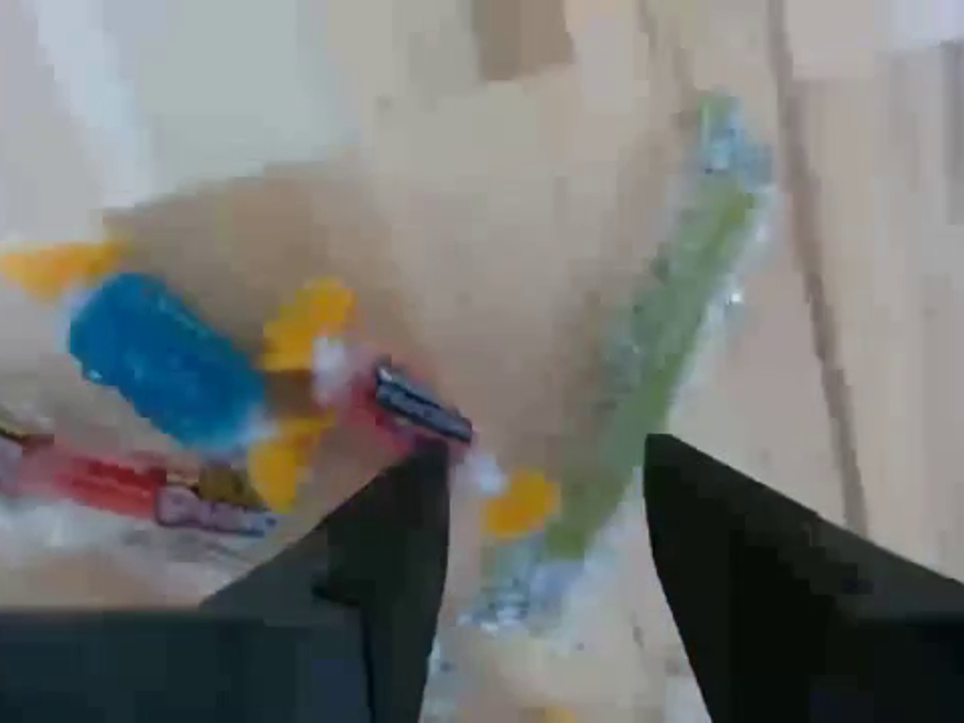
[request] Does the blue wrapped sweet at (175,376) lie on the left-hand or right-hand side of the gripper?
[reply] Left, I think.
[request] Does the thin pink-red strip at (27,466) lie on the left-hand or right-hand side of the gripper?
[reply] Left, I think.
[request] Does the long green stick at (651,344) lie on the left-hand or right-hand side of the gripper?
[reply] Right, I think.
